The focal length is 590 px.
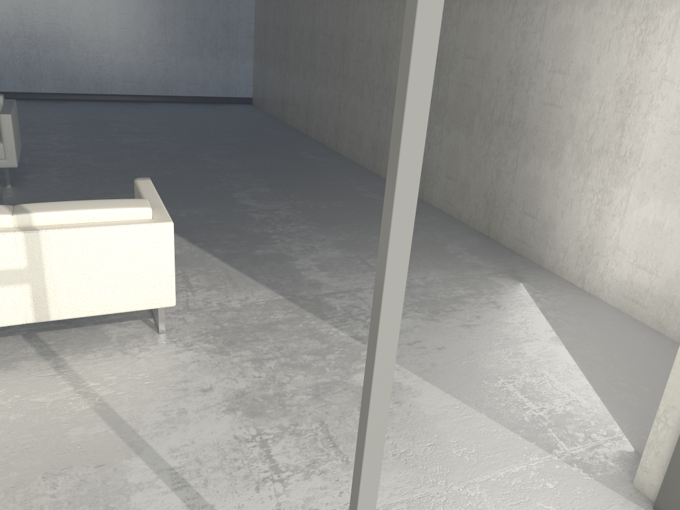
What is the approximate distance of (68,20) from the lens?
28.5 ft

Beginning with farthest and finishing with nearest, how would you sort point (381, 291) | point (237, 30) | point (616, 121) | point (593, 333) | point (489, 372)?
point (237, 30)
point (616, 121)
point (593, 333)
point (489, 372)
point (381, 291)

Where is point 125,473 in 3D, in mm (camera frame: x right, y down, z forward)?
(-748, 762, 2057)

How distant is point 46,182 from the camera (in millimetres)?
5114

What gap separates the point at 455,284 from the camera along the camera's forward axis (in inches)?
149

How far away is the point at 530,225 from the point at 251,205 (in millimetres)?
2249

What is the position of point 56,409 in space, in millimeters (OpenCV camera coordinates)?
(-1128, 614, 2341)

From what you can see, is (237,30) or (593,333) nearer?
(593,333)

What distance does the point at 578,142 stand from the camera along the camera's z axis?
12.5 feet

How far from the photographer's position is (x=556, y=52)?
3.92 m

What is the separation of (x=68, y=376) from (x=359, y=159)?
4.65 meters

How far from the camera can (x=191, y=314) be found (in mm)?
3146

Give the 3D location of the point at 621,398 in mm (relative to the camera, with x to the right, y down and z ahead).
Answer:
(1307, 665, 2737)

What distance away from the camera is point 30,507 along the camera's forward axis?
1890 mm

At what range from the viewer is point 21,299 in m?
2.58

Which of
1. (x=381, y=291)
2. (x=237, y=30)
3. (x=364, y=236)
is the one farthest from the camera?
(x=237, y=30)

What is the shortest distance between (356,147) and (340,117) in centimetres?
55

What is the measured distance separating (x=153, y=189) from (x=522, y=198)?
103 inches

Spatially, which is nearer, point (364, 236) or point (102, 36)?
point (364, 236)

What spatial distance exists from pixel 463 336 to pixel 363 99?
396 cm

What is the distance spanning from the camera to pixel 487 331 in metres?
3.23

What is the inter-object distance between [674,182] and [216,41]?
809cm
